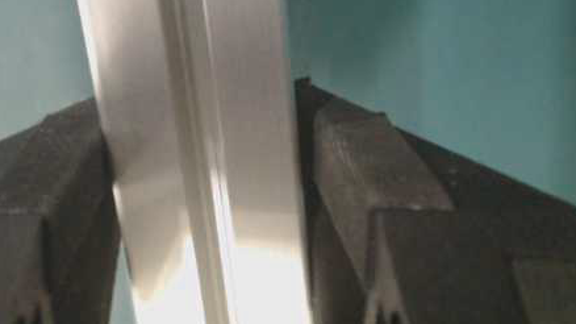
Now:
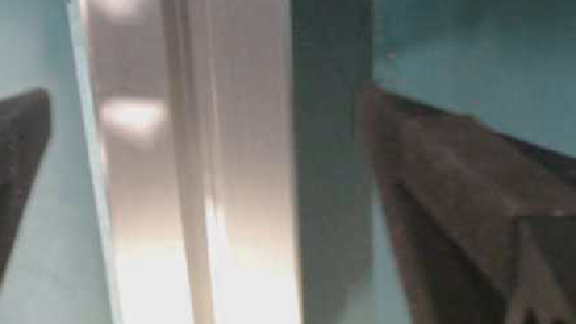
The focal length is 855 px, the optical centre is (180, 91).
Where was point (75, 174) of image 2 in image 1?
[80, 57]
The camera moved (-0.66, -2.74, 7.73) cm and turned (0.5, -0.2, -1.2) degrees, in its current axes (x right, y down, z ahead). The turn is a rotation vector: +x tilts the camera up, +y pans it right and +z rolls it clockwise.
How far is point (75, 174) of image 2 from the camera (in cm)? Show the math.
In image 1: (80, 57)
Lens distortion: small
With the camera's turn undone = (80, 57) rotated by (-0.5, 0.2, 1.2) degrees = (84, 62)
Disparity in y = 62 − 174 = -112 px
Pixels from centre = 62 − 91 = -29 px
Depth = (focal length × move down − pixels from centre × move ahead) / disparity = (855 × (-2.74) − (-29) × 7.73) / (-112) = (-2342.7 − (-224.17)) / (-112) = -2118.53 / (-112) = 18.9 cm
